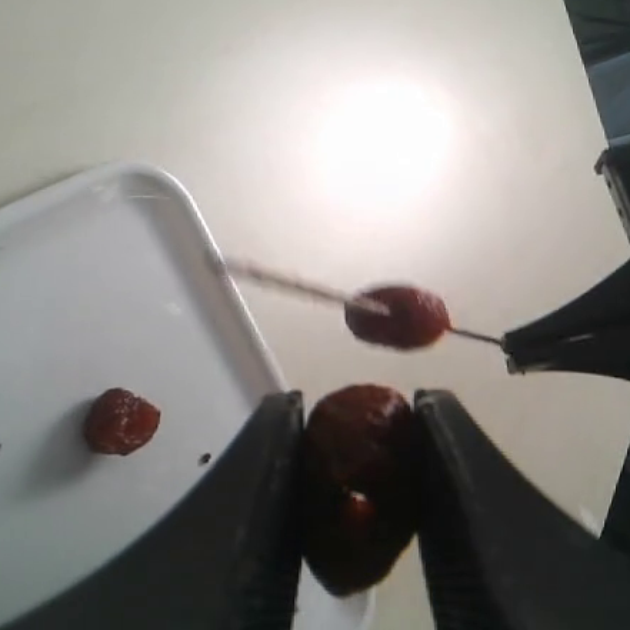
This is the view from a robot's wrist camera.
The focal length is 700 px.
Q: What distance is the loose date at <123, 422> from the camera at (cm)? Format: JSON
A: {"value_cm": 25.4}
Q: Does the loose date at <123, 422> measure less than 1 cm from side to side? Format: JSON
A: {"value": false}
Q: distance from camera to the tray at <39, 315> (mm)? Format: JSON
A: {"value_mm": 255}
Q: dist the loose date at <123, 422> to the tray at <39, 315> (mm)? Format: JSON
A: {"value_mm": 49}
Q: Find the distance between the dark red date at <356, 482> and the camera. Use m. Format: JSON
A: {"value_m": 0.099}
